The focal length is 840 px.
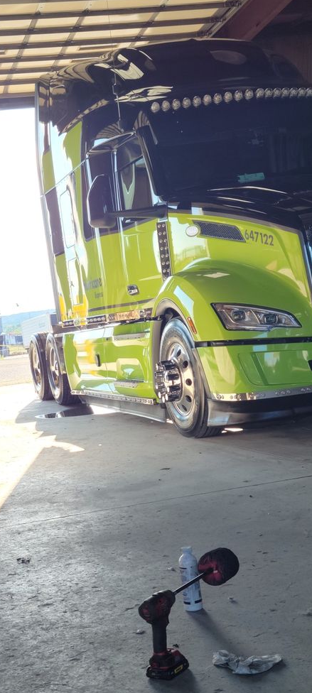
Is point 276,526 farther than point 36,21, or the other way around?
point 36,21

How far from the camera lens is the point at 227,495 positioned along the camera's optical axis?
4.89 meters

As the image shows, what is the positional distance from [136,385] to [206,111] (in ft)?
8.20

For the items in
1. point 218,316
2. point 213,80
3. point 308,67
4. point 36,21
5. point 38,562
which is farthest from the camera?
point 308,67

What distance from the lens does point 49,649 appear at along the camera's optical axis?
2888mm

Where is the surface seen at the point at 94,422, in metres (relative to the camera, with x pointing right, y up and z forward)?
(-0.68, -0.84, 9.27)

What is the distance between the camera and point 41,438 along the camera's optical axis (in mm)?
8353

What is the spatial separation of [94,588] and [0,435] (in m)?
5.64

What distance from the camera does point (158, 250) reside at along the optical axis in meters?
7.11

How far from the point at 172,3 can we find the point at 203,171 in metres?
6.03

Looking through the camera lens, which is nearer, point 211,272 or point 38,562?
point 38,562

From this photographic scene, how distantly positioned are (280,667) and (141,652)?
1.60 ft

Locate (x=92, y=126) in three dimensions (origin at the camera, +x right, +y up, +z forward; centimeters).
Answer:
(-62, 213, 808)

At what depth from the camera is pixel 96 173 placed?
8050mm

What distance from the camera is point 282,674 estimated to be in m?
2.52

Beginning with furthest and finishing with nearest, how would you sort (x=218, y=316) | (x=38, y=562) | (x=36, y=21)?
(x=36, y=21) > (x=218, y=316) > (x=38, y=562)

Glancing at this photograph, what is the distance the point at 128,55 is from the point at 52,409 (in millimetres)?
5211

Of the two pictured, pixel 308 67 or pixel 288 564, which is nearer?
pixel 288 564

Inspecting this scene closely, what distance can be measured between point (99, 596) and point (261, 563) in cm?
71

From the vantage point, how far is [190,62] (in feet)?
24.0

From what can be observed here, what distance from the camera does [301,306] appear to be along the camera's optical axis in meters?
6.13

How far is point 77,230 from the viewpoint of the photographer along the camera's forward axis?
8.90m

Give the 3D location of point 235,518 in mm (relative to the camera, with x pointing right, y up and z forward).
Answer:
(413, -895, 4338)
